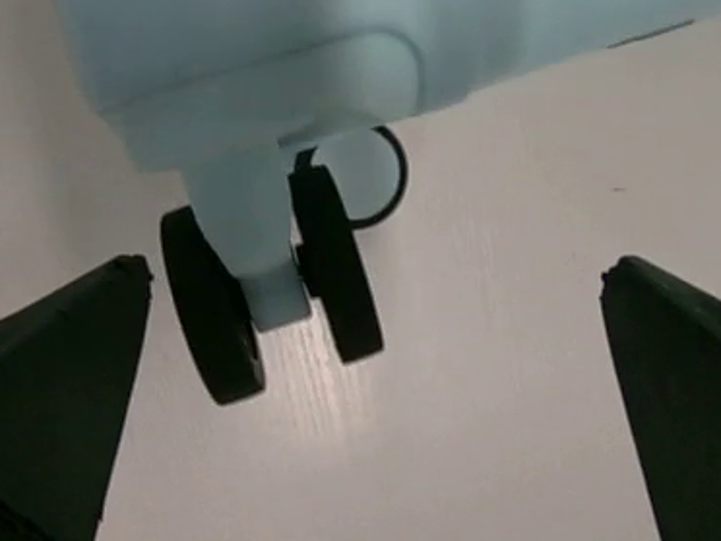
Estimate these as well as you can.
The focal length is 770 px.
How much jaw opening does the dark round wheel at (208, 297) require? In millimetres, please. 15 mm
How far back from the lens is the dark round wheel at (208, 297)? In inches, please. 7.1 in
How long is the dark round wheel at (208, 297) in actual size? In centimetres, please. 4.8 cm
